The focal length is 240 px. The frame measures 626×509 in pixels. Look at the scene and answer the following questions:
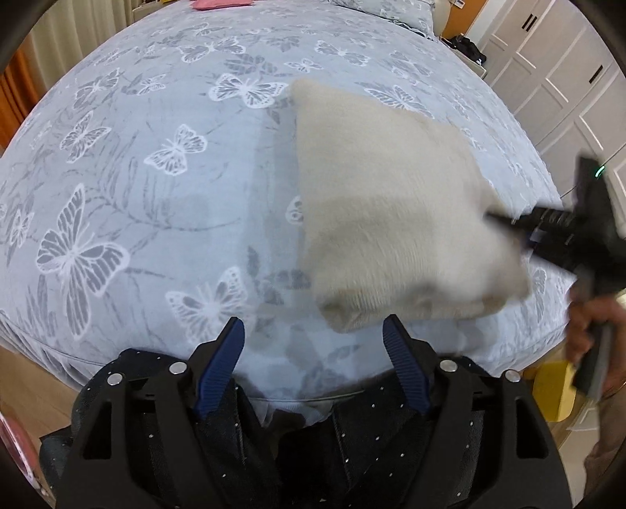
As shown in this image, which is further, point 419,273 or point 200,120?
point 200,120

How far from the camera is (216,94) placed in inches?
9.95

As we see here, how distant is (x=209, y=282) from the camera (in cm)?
17.2

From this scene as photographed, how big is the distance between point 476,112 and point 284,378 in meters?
0.72

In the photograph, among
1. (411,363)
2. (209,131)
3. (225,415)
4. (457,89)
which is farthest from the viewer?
(457,89)

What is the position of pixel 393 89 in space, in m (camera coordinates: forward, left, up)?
(0.354, -0.150, 0.306)

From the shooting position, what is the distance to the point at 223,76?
27.3 centimetres

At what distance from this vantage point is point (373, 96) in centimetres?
32.3

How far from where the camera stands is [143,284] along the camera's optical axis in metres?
0.16

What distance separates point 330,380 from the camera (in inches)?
6.61

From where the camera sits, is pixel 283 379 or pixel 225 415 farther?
pixel 283 379

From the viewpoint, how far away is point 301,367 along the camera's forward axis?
0.547 ft

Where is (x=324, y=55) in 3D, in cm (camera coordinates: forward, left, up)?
(36.1, -2.3, 39.9)

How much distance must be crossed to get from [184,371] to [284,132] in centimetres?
25.2

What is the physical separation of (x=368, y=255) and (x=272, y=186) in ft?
0.40

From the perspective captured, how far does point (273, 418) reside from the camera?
150 mm

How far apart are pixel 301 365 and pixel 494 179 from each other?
434 mm
